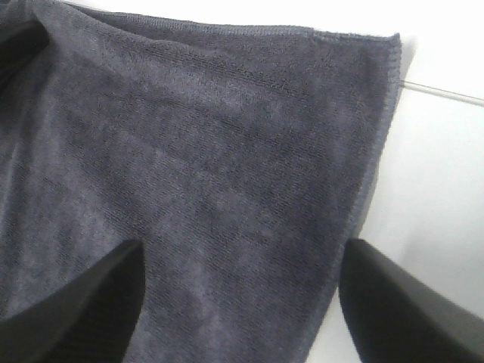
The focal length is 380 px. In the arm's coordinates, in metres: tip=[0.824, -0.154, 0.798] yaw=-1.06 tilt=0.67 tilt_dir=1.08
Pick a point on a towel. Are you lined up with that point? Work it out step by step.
Towel: pixel (221, 145)
Where the gripper would land, going straight down: (289, 258)
Gap right in the picture ~ -0.037 m
Gap up in the picture ~ 0.057 m
Picture right, in the arm's axes = (cos(yaw), sin(yaw)) = (cos(-1.06), sin(-1.06)) = (0.489, -0.872)
Picture up, in the arm's axes = (-sin(yaw), cos(yaw)) = (0.872, 0.489)
Move = gap right * picture right + gap up * picture up = -0.037 * (0.489, -0.872) + 0.057 * (0.872, 0.489) = (0.032, 0.060) m
New position = tip + move = (0.824, -0.154) + (0.032, 0.060) = (0.856, -0.094) m
Length of the move = sqrt(0.032**2 + 0.060**2) = 0.068 m
Lined up (within 0.02 m)? 0.068 >= 0.02, so no
